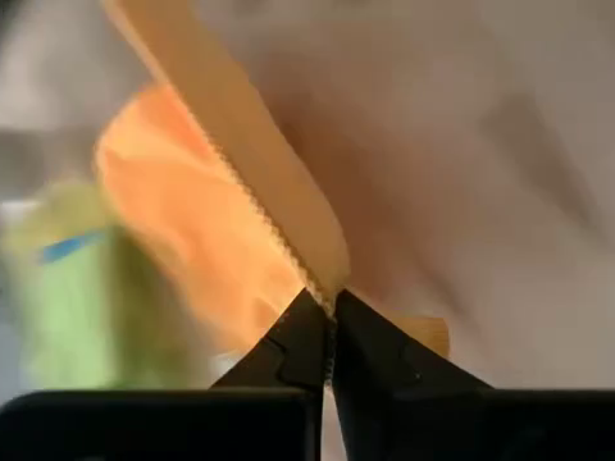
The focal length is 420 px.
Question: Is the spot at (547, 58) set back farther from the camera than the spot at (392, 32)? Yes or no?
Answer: no

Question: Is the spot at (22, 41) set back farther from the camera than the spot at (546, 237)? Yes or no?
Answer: yes

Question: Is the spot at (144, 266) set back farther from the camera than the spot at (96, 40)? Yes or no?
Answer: no

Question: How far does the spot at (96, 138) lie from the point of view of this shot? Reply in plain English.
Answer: In this image, the depth of the spot at (96, 138) is roughly 19.6 inches.

